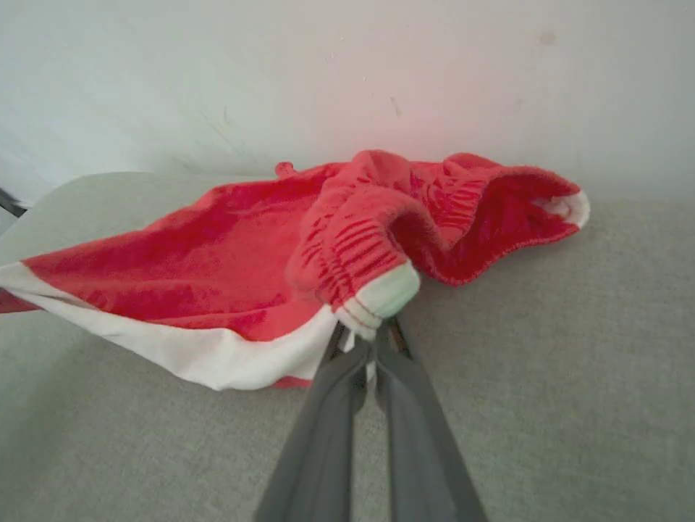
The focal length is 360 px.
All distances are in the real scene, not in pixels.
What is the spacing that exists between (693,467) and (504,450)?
6.9 cm

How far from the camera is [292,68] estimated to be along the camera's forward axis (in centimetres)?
32.2

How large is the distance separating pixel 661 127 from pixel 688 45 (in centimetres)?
6.2

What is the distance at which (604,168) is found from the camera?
11.10 inches

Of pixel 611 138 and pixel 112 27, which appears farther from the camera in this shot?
pixel 112 27

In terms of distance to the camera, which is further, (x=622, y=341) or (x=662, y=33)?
(x=662, y=33)

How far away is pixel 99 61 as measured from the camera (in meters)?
0.413

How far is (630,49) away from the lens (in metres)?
0.206

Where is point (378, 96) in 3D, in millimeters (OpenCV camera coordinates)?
(27, -144, 310)

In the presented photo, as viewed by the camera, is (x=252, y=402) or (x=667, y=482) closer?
(x=667, y=482)

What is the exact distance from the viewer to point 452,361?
0.575 ft

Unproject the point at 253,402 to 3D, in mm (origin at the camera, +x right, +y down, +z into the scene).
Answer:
(-50, 76, 195)

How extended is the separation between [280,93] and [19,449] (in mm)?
340

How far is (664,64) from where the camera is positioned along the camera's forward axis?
0.204m

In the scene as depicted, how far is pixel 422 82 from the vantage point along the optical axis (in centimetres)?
28.3

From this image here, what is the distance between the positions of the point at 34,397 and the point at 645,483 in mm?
354

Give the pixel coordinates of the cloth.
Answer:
(274, 246)

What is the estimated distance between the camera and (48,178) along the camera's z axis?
817mm
